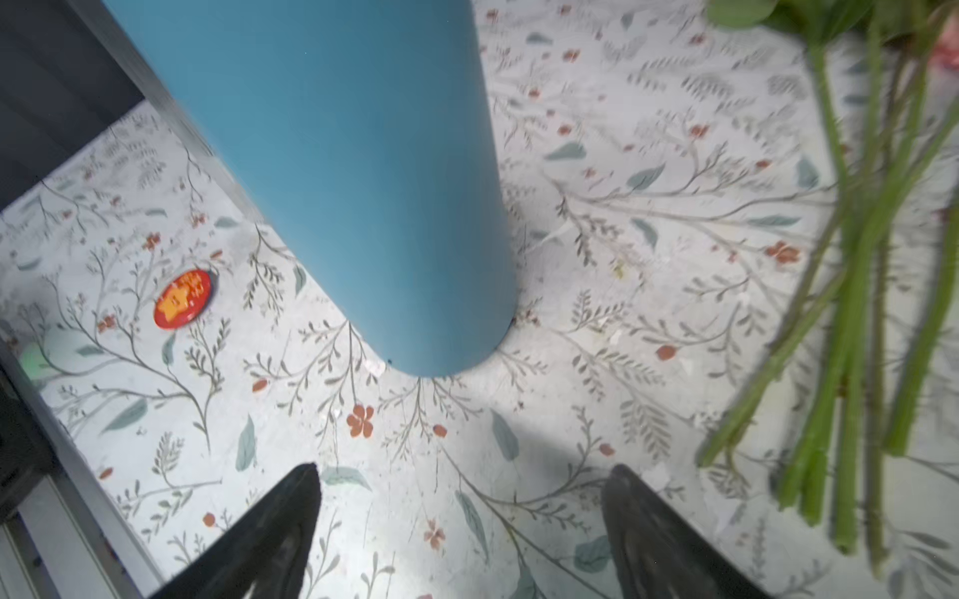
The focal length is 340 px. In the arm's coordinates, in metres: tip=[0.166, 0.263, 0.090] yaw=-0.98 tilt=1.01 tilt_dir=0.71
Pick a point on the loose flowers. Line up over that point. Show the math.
Loose flowers: pixel (855, 290)
Where the gripper would land: (492, 491)
Gap right in the image: about 0.194 m
Gap up in the image: about 0.082 m
Image right, in the arm's axes = (cos(yaw), sin(yaw)) = (cos(-0.98), sin(-0.98)) = (0.557, -0.830)
Image up, in the arm's axes = (-sin(yaw), cos(yaw)) = (0.830, 0.557)
Move = gap right * image right + gap up * image up = 0.194 * (0.557, -0.830) + 0.082 * (0.830, 0.557) = (0.176, -0.115) m
Target = tip + move = (0.166, 0.263) + (0.176, -0.115) = (0.342, 0.148) m
Length of the move = sqrt(0.176^2 + (-0.115)^2) = 0.210 m
Lined up before moving (within 0.02 m)? 0.210 >= 0.02, so no
